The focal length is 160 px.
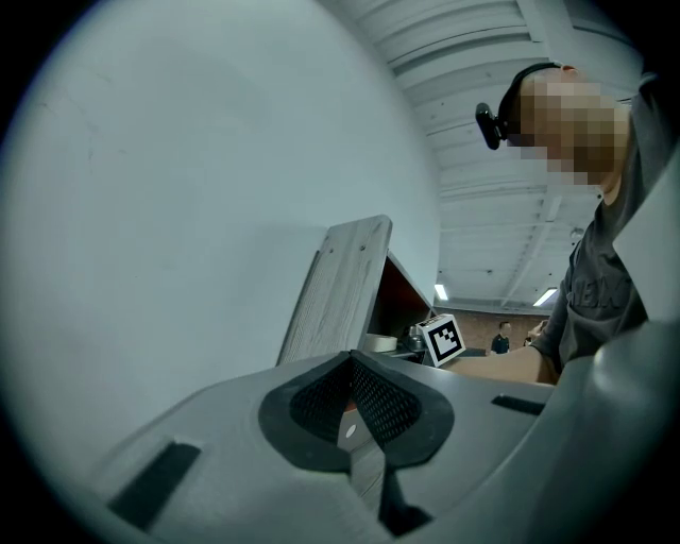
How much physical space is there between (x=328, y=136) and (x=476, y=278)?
14.200 ft

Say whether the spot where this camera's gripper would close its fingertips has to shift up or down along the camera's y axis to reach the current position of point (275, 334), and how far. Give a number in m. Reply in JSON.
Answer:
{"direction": "down", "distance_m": 0.048}

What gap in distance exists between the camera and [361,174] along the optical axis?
1.288ft

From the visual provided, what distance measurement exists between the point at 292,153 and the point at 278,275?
0.223 meters

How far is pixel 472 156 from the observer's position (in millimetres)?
1107

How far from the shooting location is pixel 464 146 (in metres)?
1.051

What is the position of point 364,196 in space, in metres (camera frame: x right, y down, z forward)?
(0.054, -0.202, 0.403)

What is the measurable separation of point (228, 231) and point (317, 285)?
0.153m

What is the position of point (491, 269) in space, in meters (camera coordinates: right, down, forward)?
(3.045, -0.047, 2.641)

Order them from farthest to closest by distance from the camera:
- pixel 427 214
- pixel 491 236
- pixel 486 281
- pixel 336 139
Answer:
pixel 486 281, pixel 491 236, pixel 427 214, pixel 336 139

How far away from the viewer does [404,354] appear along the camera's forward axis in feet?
0.753

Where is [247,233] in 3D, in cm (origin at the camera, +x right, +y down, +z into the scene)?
(-13.9, -5.5, 20.5)

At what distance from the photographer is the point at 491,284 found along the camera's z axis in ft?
10.335

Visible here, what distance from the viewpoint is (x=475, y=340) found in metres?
3.849

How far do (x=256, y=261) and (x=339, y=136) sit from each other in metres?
0.360

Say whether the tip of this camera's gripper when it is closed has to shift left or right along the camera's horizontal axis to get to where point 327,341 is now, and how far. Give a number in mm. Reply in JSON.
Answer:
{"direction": "left", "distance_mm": 29}

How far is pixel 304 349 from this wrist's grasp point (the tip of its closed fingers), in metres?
0.136

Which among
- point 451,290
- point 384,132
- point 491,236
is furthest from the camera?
point 451,290

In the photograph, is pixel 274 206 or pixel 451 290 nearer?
pixel 274 206

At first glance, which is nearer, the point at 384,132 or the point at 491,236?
the point at 384,132

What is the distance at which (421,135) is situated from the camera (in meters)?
0.948

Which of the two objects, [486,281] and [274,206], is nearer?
[274,206]

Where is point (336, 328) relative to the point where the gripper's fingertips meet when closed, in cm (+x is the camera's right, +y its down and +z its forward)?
(-1.8, 1.9, 8.5)

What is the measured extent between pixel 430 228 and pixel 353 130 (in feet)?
2.537

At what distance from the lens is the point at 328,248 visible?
27.9cm

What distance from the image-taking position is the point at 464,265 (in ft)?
9.476

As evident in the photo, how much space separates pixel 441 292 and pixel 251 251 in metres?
4.408
